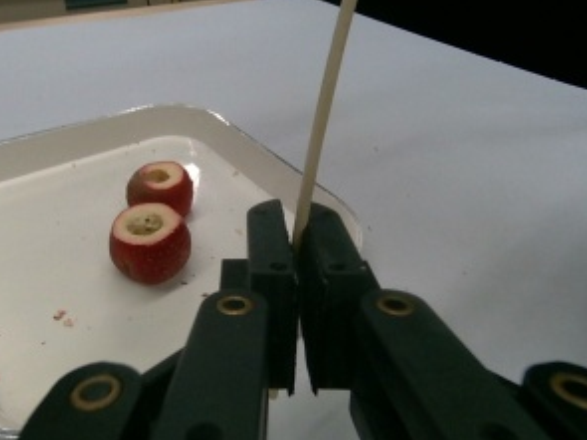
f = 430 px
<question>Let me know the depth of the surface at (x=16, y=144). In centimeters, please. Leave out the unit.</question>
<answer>19.2</answer>
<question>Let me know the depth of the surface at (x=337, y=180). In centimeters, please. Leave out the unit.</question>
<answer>23.7</answer>
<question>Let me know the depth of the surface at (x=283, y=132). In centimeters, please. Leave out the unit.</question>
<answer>27.2</answer>
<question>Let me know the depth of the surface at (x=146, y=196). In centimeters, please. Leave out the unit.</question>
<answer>17.6</answer>
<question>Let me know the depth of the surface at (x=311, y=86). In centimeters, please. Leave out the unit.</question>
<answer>33.4</answer>
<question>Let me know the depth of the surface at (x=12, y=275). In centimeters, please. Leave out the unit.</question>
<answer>15.2</answer>
